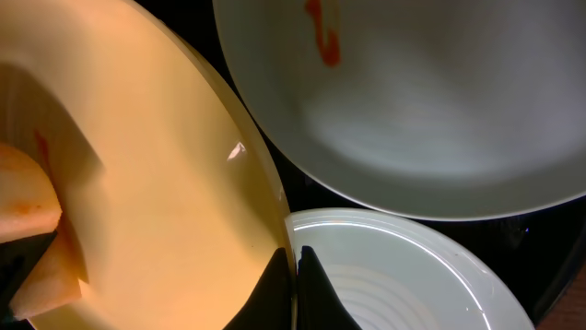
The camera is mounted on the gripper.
is the spot at pixel (302,180) nearer to camera compared to the spot at pixel (159,252)
[A] Yes [B] No
Answer: B
Checking: how far is the spot at pixel (252,69) from my camera right now?
[A] 22.3 centimetres [B] 13.5 centimetres [C] 4.9 centimetres [D] 8.1 centimetres
Answer: B
What's the distance from my viewpoint to the spot at pixel (175,165)?
[A] 15.3 centimetres [B] 22.0 centimetres [C] 10.6 centimetres [D] 31.8 centimetres
Answer: C
Is the gap between the camera and the spot at pixel (19,186) smaller than 26 centimetres?
[A] No [B] Yes
Answer: B
In three-dimensional space, how far apart are the spot at pixel (252,69) and the spot at pixel (169,96)?
[A] 2.2 centimetres [B] 4.8 centimetres
Answer: B
What's the depth of the spot at pixel (169,96) in this frame?
[A] 6.5 centimetres [B] 4.4 centimetres [C] 9.8 centimetres
Answer: C
How far apart are the spot at pixel (159,252) and the spot at pixel (35,228) in real space, point to point?
[A] 21.0 centimetres [B] 10.1 centimetres [C] 4.9 centimetres
Answer: C
